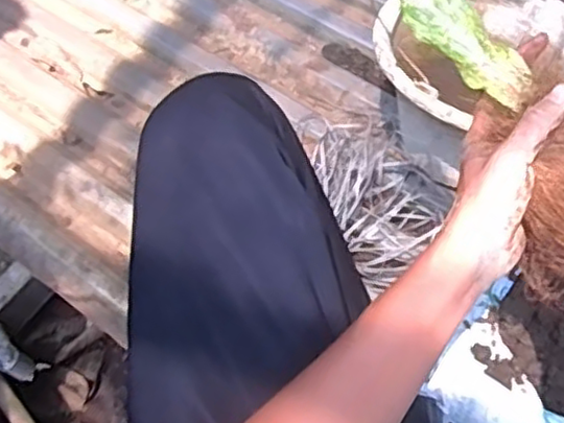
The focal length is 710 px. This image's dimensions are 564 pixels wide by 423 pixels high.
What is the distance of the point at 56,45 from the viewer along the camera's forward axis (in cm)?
106.2

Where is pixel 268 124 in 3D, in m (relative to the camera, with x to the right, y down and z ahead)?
(-0.009, -0.064, 0.524)

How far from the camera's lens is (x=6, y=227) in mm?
920

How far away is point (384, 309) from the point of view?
466mm

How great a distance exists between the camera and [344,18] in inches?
41.74

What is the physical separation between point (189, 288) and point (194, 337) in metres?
0.034

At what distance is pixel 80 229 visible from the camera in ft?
3.061

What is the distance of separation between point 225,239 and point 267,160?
0.064 meters

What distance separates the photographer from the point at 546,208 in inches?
18.07

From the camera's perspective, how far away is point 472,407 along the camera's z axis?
0.694m

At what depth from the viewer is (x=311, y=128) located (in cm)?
93.1

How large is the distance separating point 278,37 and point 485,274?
0.653m

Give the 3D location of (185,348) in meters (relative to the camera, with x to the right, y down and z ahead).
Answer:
(-0.066, 0.095, 0.499)

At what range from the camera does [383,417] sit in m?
0.452

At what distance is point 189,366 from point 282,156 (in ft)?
0.534

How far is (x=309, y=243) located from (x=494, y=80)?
0.568 feet

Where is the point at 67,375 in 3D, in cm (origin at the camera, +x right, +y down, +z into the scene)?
(-27.3, 21.0, 92.6)
